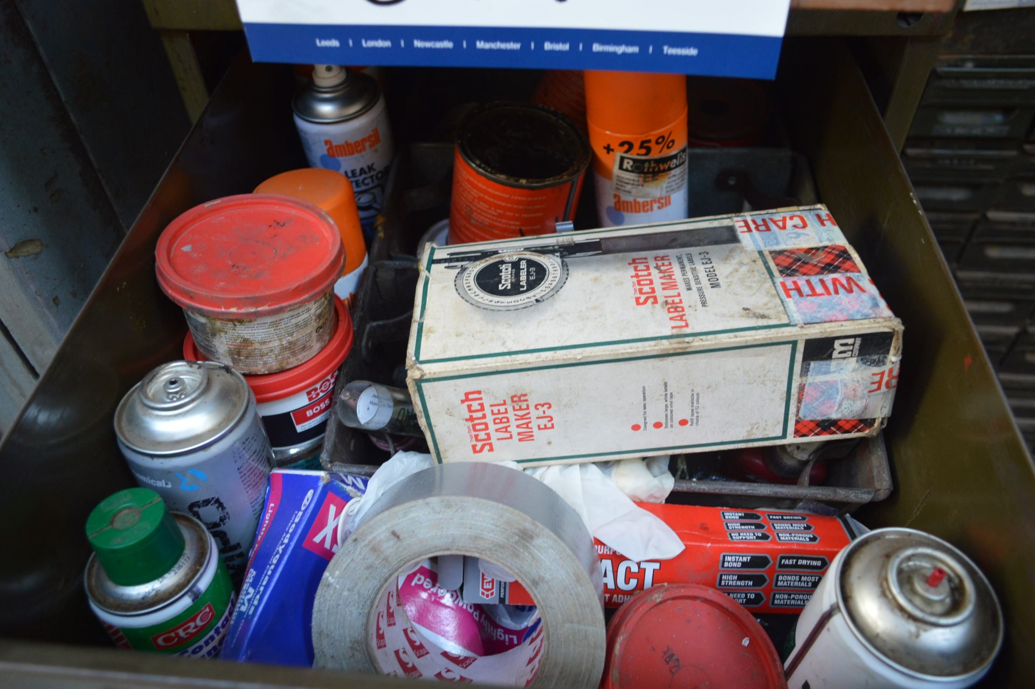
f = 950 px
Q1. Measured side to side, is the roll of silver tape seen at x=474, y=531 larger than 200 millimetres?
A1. Nope

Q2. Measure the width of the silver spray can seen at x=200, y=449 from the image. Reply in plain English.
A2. The estimated width of the silver spray can seen at x=200, y=449 is 67 millimetres.

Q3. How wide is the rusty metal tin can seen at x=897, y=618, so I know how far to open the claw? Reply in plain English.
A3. The breadth of the rusty metal tin can seen at x=897, y=618 is about 65 millimetres.

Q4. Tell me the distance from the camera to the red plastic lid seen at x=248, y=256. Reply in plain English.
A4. Relative to the camera, the red plastic lid seen at x=248, y=256 sits at a depth of 504 millimetres.

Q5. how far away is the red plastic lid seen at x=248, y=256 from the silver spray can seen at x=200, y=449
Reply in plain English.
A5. The segment joining the silver spray can seen at x=200, y=449 and the red plastic lid seen at x=248, y=256 has a length of 112 millimetres.

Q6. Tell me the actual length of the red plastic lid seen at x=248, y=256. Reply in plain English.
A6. Lengthwise, the red plastic lid seen at x=248, y=256 comes in at around 98 millimetres.

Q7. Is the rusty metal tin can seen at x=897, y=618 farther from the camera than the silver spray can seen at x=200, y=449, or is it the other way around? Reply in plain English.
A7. Comparing how far the rusty metal tin can seen at x=897, y=618 and the silver spray can seen at x=200, y=449 are from the camera, the farther is the silver spray can.

